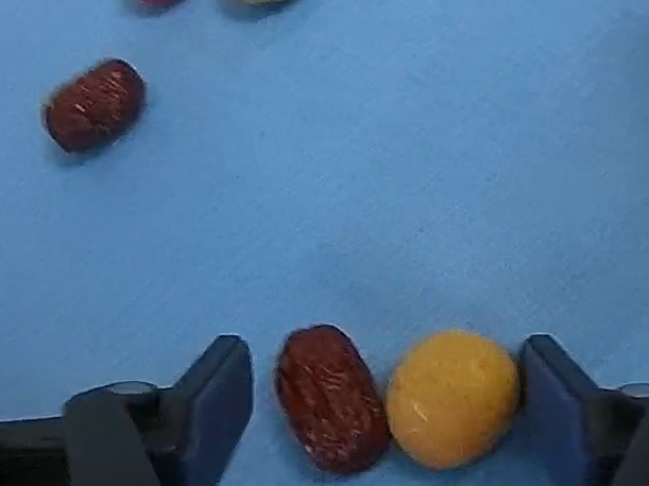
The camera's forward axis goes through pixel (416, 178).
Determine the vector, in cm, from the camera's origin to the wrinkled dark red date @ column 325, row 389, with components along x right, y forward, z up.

(-1.3, 16.1, -4.8)

